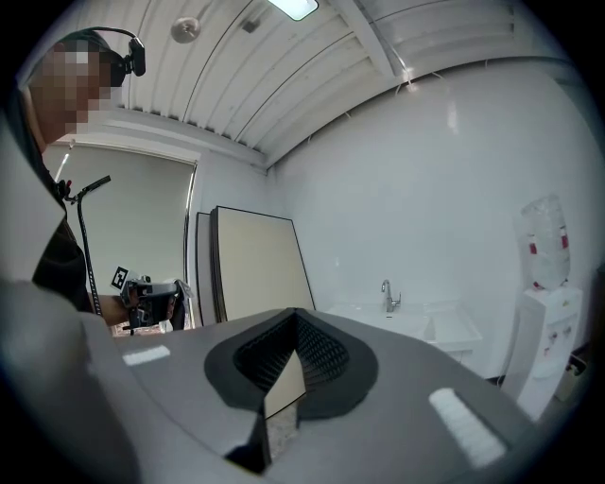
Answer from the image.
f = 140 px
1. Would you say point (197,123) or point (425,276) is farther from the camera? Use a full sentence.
Between point (425,276) and point (197,123), the one that lies farther from the camera is point (197,123).
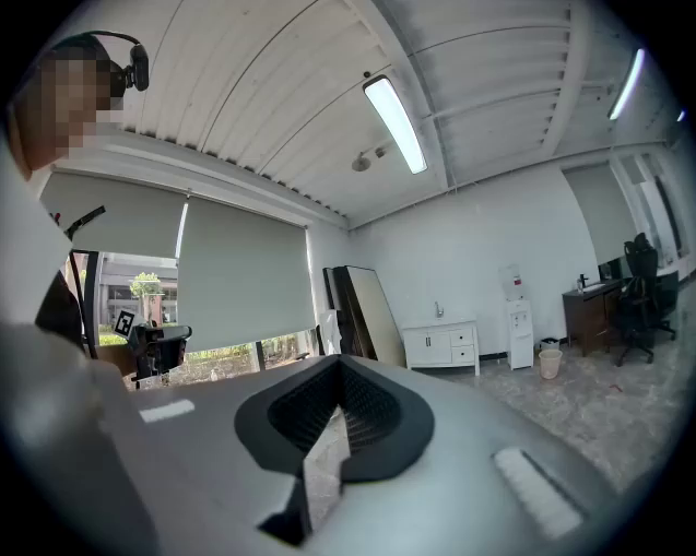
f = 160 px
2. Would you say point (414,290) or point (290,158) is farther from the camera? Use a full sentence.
Between point (290,158) and point (414,290), the one that lies farther from the camera is point (414,290).
